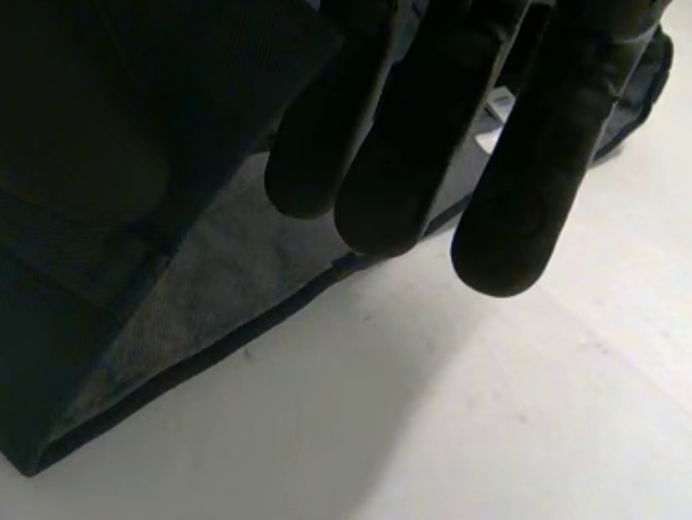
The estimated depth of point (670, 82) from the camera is 0.430 meters.
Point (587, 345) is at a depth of 0.220 meters.
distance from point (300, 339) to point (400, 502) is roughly 0.043 meters
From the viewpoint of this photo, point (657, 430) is 0.209 meters away.
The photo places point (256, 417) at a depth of 0.155 meters.
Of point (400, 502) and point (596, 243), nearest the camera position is point (400, 502).
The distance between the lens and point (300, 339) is 0.174 meters.
